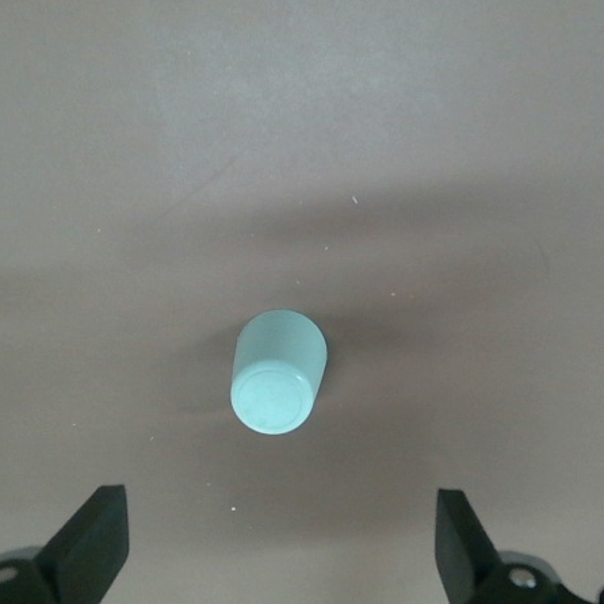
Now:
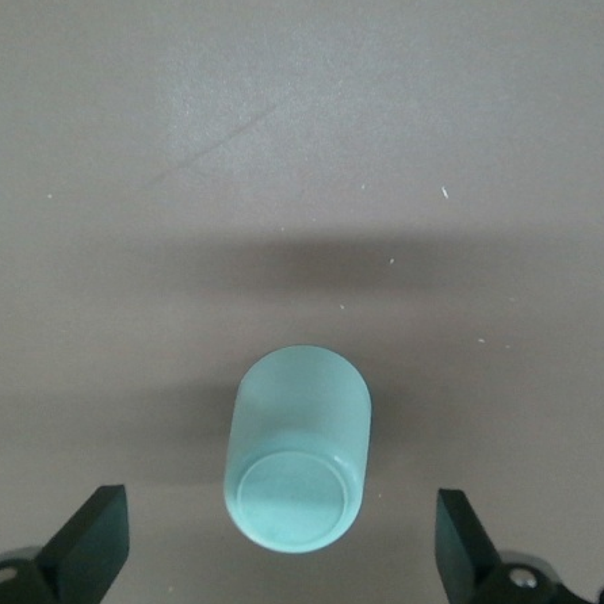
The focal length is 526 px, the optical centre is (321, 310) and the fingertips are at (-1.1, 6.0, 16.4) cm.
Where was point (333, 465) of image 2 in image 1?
[295, 379]
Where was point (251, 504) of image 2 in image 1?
[247, 406]
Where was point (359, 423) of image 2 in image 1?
[315, 355]
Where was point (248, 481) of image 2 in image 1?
[244, 392]
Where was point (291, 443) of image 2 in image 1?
[269, 367]
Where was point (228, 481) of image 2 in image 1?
[232, 392]
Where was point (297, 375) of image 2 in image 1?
[273, 329]
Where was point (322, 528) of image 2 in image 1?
[292, 417]
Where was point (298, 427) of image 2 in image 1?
[273, 358]
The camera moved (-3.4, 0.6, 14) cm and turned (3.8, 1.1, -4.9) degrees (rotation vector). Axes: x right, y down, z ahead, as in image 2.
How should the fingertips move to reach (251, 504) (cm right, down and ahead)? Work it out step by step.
In image 1: (247, 406)
Lens distortion: small
Corrected for the turn = (247, 406) rotated by (-3.8, -1.1, 4.9) degrees = (226, 436)
Shift in y = 436 − 504 = -68 px
Pixels from centre = 436 − 310 = 126 px
Depth = (focal length × move down − pixels from centre × move ahead) / shift = (526 × 0.6 − 126 × 14) / (-68) = (315.6 − 1764) / (-68) = -1448.4 / (-68) = 21.3 cm
Right of the camera = (x − centre x) × depth / focal length = (251 − 321) × 21.3 / 526 = -2.8 cm
Down from the camera = (y − centre y) × depth / focal length = (504 − 310) × 21.3 / 526 = 7.9 cm
Offset = (right, down, depth) − fingertips = (-2.8, 7.9, 21.3) − (-1.1, 6.0, 16.4) = (-1.7, 1.9, 4.9) cm
Between the fingers? no
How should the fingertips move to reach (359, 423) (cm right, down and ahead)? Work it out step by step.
In image 1: (315, 355)
Lens distortion: small
Corrected for the turn = (315, 355) rotated by (-3.8, -1.1, 4.9) degrees = (299, 389)
Shift in x = 299 − 359 = -60 px
Pixels from centre = 299 − 321 = -22 px
Depth = (focal length × move right − pixels from centre × move ahead) / shift = (526 × (-3.4) − (-22) × 14) / (-60) = (-1788.4 − (-308)) / (-60) = -1480.4 / (-60) = 24.7 cm
Right of the camera = (x − centre x) × depth / focal length = (359 − 321) × 24.7 / 526 = 1.8 cm
Down from the camera = (y − centre y) × depth / focal length = (423 − 310) × 24.7 / 526 = 5.3 cm
Offset = (right, down, depth) − fingertips = (1.8, 5.3, 24.7) − (-1.1, 6.0, 16.4) = (2.9, -0.7, 8.3) cm
Between the fingers? no
